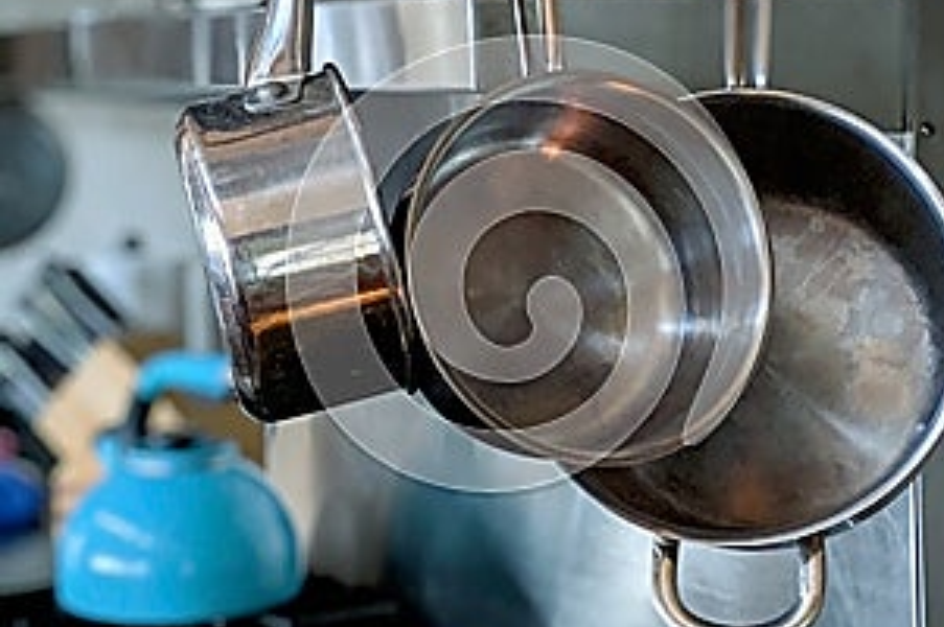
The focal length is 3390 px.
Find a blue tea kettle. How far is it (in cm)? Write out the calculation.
Pixel: (177, 518)
Opposite edges: (167, 625), (189, 352)
Apparent span = √((189 - 167)² + (625 - 352)²) = 274 px
True span ≈ 20.2 cm
Distance from the camera = focal length · true span / apparent span = 3390 · 20.2 / 274 = 249.9 cm
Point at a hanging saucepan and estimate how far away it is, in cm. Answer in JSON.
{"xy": [823, 315], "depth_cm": 189.6}
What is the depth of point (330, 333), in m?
1.760
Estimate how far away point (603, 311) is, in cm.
189.3
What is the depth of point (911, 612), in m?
2.014
